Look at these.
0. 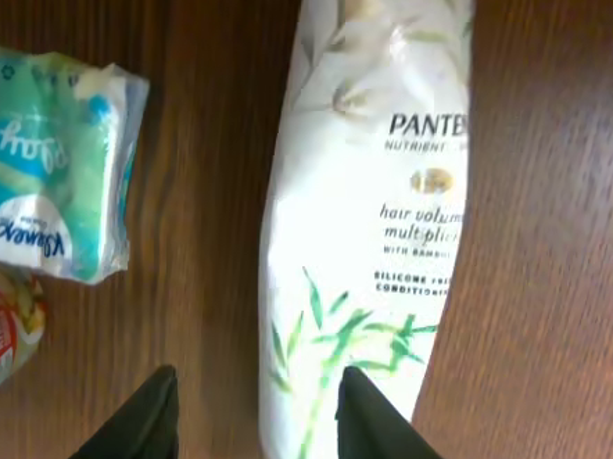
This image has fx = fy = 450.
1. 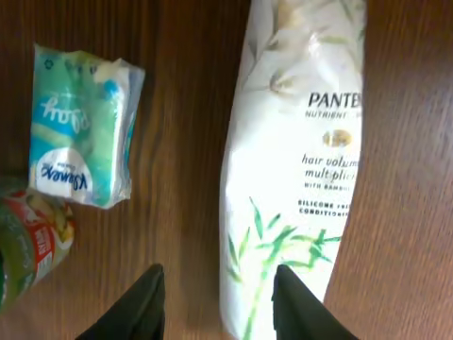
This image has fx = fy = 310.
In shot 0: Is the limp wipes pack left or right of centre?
left

